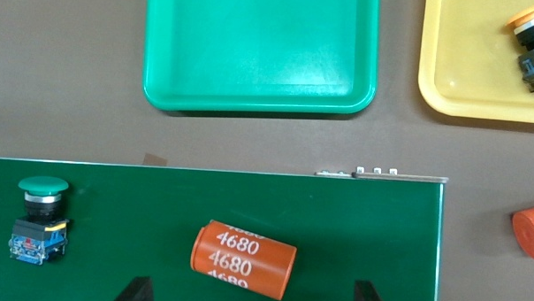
Scanning the photo from right to left, which object comes up first: the orange cylinder at pixel column 252, row 261 or the green-capped button at pixel column 38, row 186?
Answer:
the orange cylinder
In which direction, left or right, would the green-capped button at pixel column 38, row 186 travel across the frame if it were taken away from the middle?
Answer:
left
